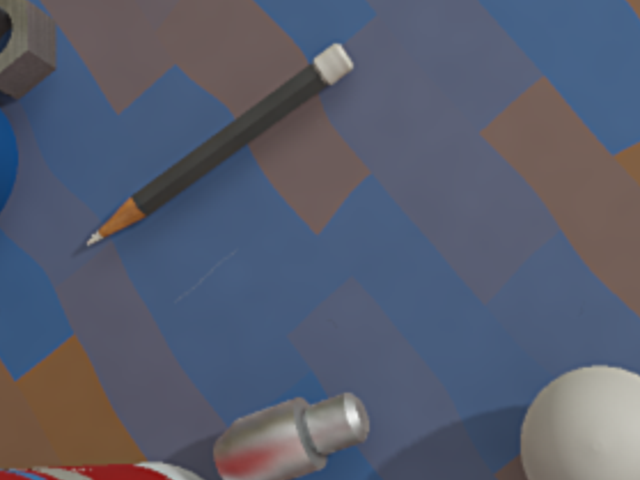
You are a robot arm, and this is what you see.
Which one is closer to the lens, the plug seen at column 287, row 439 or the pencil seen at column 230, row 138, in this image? The closer one is the plug.
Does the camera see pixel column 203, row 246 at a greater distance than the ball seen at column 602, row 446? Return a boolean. true
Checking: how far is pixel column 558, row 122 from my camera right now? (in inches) 8.9 inches.
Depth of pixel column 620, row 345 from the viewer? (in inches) 8.3 inches from the camera.
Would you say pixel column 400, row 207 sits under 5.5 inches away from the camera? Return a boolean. false
